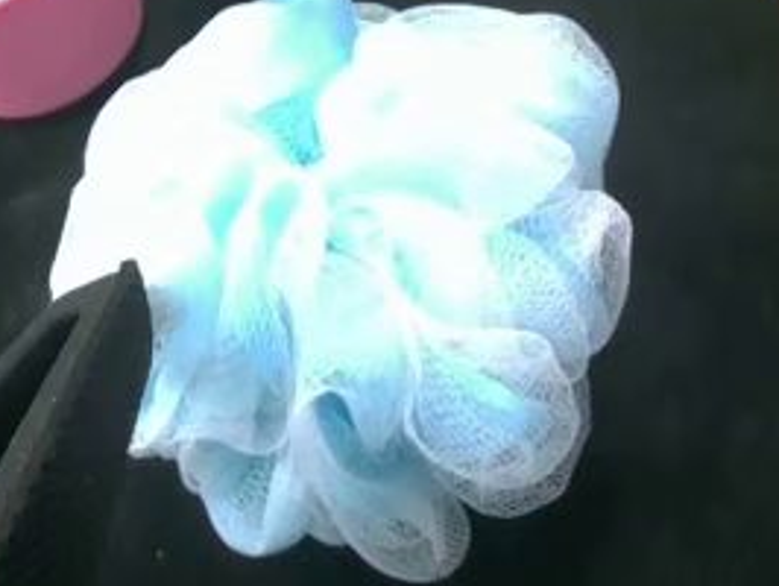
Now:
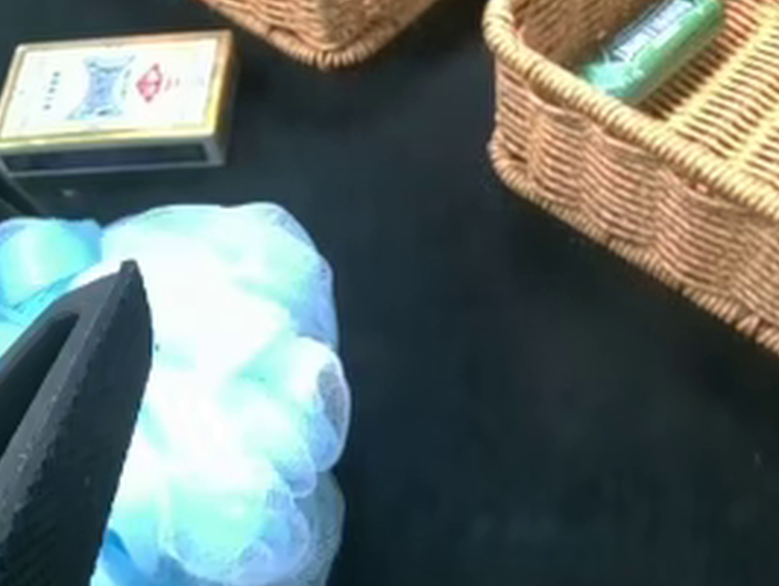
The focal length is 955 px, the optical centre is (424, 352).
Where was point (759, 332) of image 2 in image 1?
out of view
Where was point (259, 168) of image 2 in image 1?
out of view
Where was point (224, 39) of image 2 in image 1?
out of view
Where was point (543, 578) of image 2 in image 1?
out of view
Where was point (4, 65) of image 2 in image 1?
out of view
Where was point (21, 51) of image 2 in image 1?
out of view
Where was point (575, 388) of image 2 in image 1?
out of view
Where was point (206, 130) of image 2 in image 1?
out of view
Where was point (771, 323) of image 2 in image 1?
out of view
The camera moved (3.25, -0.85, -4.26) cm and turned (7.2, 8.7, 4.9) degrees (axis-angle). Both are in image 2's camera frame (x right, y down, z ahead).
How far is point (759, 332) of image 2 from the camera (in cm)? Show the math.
Same point in image 1: out of view, so can't triangulate
Depth ~ 32.7 cm
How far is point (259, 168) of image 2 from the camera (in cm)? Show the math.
Same point in image 1: out of view, so can't triangulate
Depth ~ 39.0 cm
